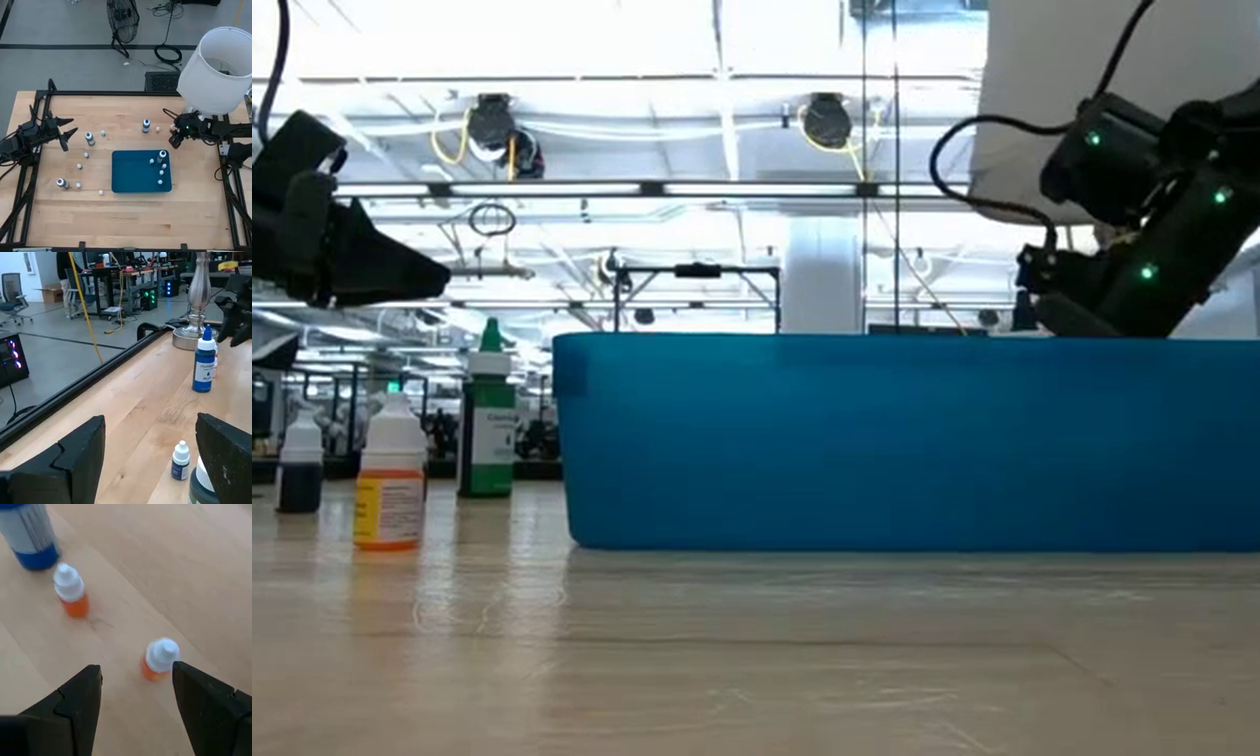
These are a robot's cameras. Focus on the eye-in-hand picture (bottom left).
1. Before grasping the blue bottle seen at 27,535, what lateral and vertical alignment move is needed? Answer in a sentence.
Lining the jaws up with the blue bottle seen at 27,535 requires a translation of 6.9 cm left and 6.2 cm up.
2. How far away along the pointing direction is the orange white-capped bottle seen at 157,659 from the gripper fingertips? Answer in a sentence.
The fingertips would come level with the orange white-capped bottle seen at 157,659 after a forward move of 1.3 cm.
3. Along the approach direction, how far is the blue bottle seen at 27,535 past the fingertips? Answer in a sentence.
The fingertips would come level with the blue bottle seen at 27,535 after a forward move of 6.7 cm.
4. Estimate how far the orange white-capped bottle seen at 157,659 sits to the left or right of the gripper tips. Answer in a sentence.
The sideways correction needed to align the end effector with the orange white-capped bottle seen at 157,659 is 1.2 cm right.
